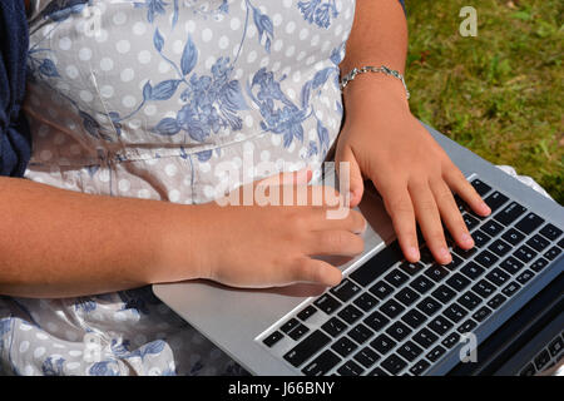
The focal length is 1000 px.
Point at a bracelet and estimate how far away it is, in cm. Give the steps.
Position in the image: (374, 70)
Opposite edges: (345, 75), (402, 77)
Apparent span = sqrt((402 - 345)**2 + (77 - 75)**2) = 57 px
Actual span ~ 5.8 cm
Depth = focal length * actual span / apparent span = 1000 * 5.8 / 57 = 101.8 cm
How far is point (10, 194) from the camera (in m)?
0.813
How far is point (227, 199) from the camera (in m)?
0.887
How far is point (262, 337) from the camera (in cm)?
82.7
